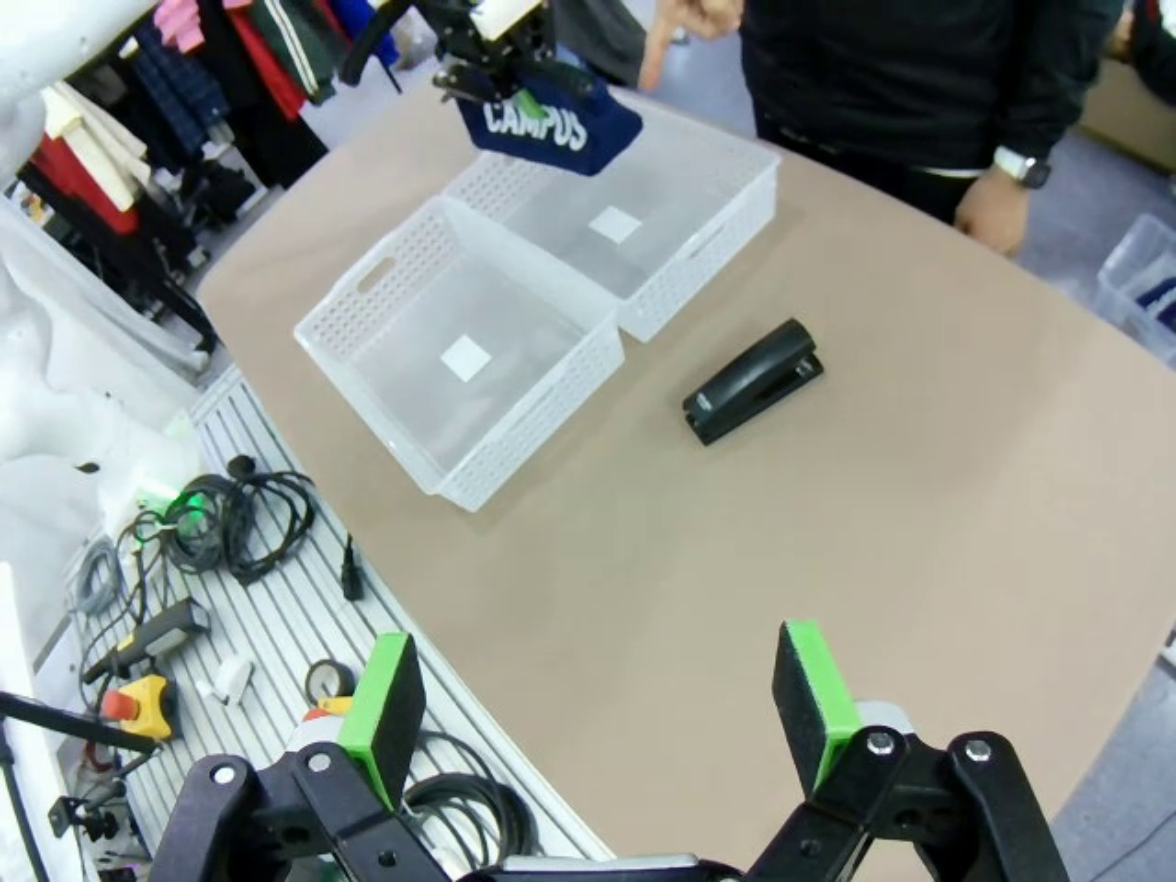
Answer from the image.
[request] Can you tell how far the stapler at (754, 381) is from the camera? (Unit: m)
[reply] 0.497 metres
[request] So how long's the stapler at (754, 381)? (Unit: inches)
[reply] 4.6 inches
